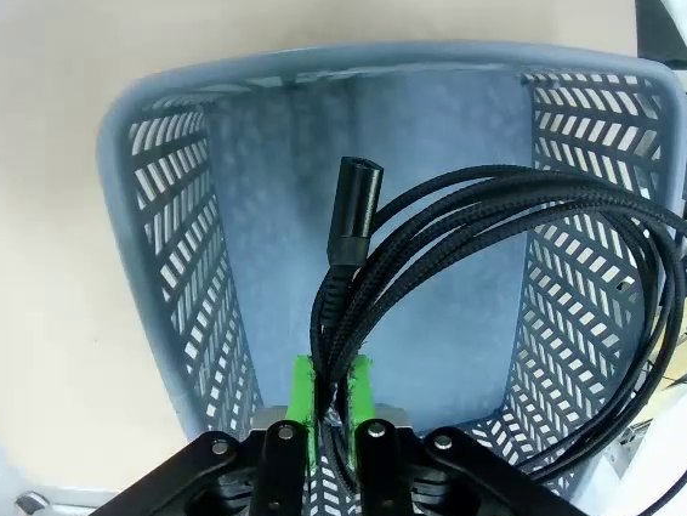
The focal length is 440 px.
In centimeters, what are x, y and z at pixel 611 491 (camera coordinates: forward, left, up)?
(51.9, -41.3, -35.5)

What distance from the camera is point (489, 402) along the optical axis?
348 mm

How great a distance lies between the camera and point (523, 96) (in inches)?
9.66

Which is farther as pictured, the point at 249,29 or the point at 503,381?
the point at 503,381

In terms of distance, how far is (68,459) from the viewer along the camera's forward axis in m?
0.34

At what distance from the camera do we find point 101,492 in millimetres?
358

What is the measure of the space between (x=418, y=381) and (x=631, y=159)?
0.22 metres

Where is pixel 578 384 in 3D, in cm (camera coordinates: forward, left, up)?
(24.0, -14.7, -7.8)

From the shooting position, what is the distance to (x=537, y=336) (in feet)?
0.93

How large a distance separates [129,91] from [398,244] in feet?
0.30

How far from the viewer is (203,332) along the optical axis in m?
0.19

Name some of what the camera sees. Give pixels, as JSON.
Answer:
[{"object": "coiled braided cable", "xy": [433, 241]}]

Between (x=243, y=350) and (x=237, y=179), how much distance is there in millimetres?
110

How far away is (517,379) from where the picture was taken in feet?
1.06

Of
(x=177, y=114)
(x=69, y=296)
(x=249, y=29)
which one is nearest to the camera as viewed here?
(x=177, y=114)

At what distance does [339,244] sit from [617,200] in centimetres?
9.3

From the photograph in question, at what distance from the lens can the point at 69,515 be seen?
0.38 metres

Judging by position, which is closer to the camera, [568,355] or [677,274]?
[677,274]
